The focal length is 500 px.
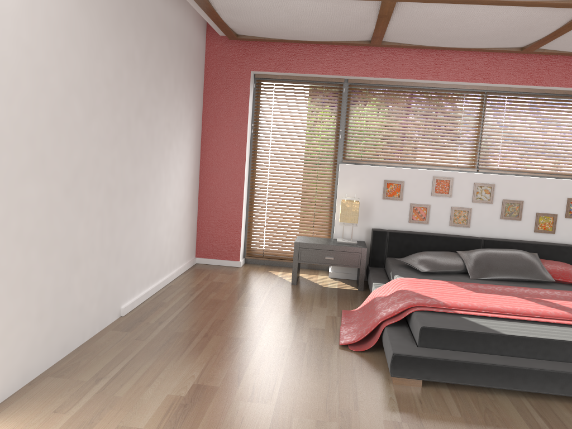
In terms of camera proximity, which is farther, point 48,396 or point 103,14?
point 103,14

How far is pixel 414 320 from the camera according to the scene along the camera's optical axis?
10.1 feet

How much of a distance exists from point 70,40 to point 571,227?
4.72m

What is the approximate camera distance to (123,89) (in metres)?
3.35

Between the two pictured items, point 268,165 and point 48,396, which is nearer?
point 48,396

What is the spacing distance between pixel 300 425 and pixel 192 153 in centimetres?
335

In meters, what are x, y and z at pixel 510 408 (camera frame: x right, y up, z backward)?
(1.19, -1.02, -2.62)

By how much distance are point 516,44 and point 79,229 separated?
156 inches

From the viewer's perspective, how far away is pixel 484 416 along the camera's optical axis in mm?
2513

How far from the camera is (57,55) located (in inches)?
101

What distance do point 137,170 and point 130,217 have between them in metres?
0.36

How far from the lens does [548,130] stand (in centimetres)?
513

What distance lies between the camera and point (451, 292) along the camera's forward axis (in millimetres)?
3521

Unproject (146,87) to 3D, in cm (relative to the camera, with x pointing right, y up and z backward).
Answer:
(-106, 95, -374)

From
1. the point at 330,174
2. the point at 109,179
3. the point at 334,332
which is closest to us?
the point at 109,179

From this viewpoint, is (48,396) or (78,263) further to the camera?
(78,263)

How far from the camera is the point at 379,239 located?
195 inches

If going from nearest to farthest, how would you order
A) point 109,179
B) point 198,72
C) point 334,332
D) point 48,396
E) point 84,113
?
point 48,396 < point 84,113 < point 109,179 < point 334,332 < point 198,72

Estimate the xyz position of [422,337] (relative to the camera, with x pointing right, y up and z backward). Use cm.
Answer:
(79, -72, -289)

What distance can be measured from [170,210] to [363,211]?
1952 mm

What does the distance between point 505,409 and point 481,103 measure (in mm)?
3480

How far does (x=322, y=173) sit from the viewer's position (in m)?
5.41

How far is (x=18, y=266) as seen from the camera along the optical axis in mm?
2379
